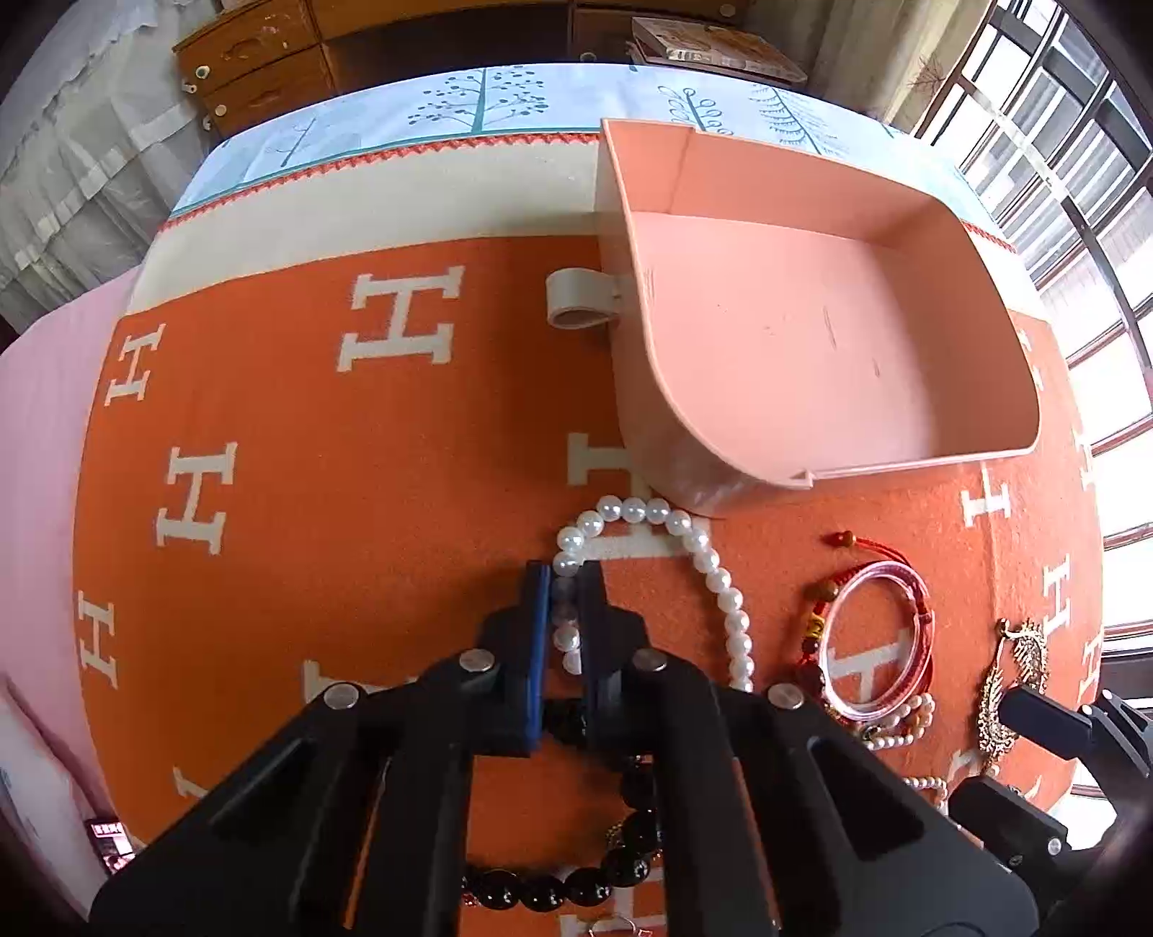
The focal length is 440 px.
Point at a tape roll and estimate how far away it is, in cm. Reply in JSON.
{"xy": [577, 300], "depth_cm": 12.0}
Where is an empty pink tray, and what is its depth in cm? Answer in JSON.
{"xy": [829, 347], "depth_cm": 15.0}
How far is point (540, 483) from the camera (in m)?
0.136
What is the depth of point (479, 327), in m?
0.151
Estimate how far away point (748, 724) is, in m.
0.066
